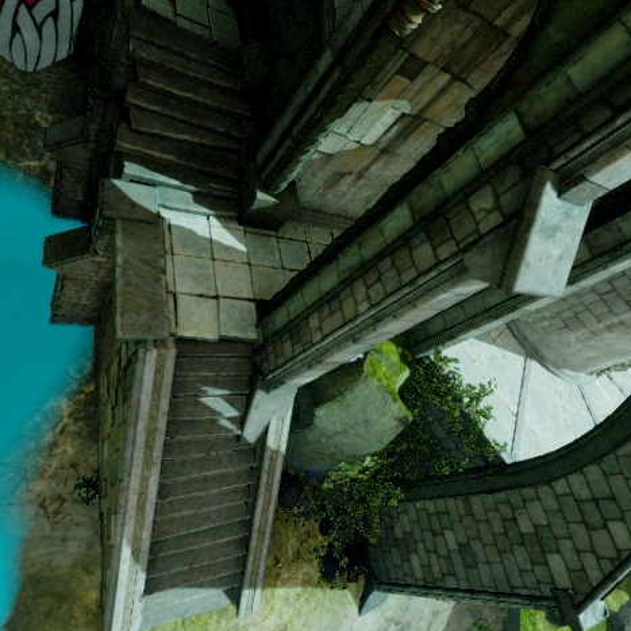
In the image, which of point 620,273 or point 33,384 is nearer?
point 33,384

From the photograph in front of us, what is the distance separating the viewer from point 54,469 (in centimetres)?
960

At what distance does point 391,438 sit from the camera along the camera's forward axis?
407 inches

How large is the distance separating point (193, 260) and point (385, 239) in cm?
409

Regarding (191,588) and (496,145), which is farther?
(191,588)

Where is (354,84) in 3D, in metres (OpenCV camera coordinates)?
(0.59, -3.56, 6.48)

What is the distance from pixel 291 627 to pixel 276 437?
15.9 feet

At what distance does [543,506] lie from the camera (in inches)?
310

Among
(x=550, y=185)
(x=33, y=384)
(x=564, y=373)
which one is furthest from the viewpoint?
(x=564, y=373)

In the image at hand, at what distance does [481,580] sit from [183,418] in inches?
255

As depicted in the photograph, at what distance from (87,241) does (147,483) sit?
4.78m

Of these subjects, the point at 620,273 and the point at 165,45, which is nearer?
the point at 165,45

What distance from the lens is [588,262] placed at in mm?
7284

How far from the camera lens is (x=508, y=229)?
422cm

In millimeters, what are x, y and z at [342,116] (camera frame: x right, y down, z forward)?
(447, -3424, 7257)

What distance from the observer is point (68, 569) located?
855 cm

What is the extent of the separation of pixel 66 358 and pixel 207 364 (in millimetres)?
5367

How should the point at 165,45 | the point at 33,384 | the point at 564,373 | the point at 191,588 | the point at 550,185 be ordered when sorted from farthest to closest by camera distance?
1. the point at 564,373
2. the point at 33,384
3. the point at 191,588
4. the point at 165,45
5. the point at 550,185

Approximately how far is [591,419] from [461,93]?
1080cm

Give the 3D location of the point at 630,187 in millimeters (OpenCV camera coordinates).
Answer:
(4927, -2043, 6980)

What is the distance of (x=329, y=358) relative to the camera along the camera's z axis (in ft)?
22.2

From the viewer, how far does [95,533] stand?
29.0ft

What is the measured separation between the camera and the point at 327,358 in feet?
22.3
